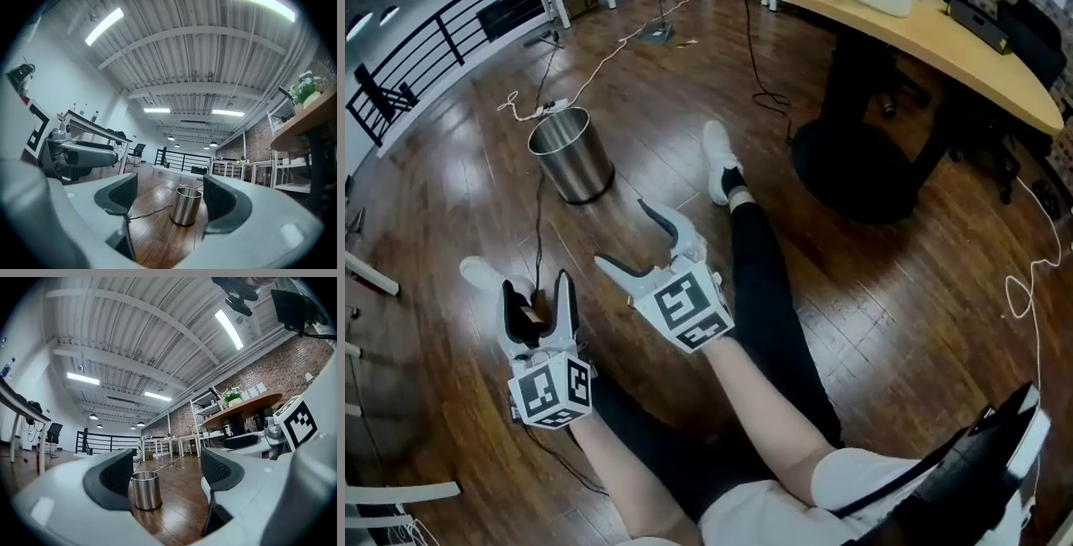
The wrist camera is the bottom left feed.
1. Checking: how far is point (186, 395) from my camera right now? In m, please. Leave out the unit.
3.78
2. Checking: how far is point (113, 375) from my camera right now? In m, please. Leave out the unit.
2.59
3. Checking: how far is point (132, 399) from my camera right now? In m, please. Leave out the unit.
3.81
4. Checking: how far is point (218, 384) from my camera right now? In m, please. Leave out the unit.
2.73
5. Checking: how far is point (117, 403) from my camera right now? In m, please. Leave out the unit.
3.90
